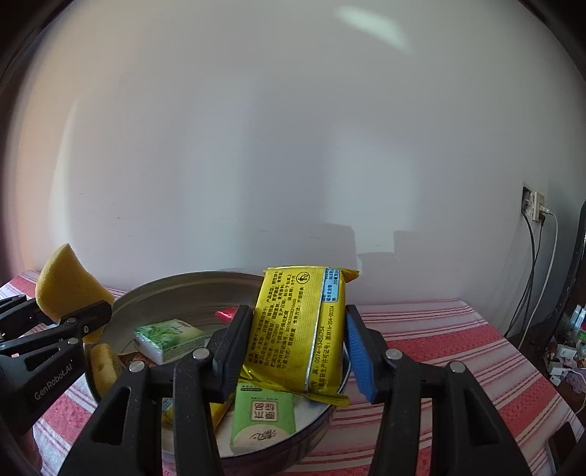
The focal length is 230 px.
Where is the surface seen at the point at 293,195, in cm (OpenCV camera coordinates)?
(-0.2, -7.9, 30.8)

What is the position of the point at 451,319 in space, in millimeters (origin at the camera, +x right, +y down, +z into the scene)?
(284, 120, 321)

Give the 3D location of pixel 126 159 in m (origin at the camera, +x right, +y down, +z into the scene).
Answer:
(-0.276, -0.152, 0.270)

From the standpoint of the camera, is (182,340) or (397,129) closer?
(182,340)

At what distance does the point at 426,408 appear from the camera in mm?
161

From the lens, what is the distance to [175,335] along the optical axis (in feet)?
0.64

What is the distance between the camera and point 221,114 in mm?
263

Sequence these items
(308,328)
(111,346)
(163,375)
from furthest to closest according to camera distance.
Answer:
(111,346) → (308,328) → (163,375)

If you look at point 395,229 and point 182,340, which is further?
point 395,229

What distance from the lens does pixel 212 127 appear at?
10.59 inches

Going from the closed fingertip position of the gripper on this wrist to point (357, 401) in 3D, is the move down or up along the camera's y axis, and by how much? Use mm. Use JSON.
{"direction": "down", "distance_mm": 112}

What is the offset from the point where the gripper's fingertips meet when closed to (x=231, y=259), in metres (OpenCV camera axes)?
(-0.096, -0.025, 0.203)

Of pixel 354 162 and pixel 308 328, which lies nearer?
pixel 308 328

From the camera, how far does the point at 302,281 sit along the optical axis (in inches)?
4.78

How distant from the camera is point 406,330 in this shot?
0.982 ft

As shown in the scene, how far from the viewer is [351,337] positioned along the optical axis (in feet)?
0.32

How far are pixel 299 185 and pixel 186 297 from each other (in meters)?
0.22

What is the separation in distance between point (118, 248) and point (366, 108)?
47.0 cm

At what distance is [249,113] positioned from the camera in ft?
0.87

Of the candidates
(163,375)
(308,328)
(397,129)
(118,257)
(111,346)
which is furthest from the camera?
(118,257)

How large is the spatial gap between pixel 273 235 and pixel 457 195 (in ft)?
1.09

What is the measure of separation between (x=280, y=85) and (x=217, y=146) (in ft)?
0.41

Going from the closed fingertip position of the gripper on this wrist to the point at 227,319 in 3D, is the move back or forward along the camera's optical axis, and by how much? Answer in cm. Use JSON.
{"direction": "forward", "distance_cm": 11.2}

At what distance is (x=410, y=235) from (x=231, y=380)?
35.0 cm

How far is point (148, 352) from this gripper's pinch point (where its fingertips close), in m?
0.17

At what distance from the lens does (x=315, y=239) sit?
33.0cm

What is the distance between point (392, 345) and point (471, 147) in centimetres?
37.4
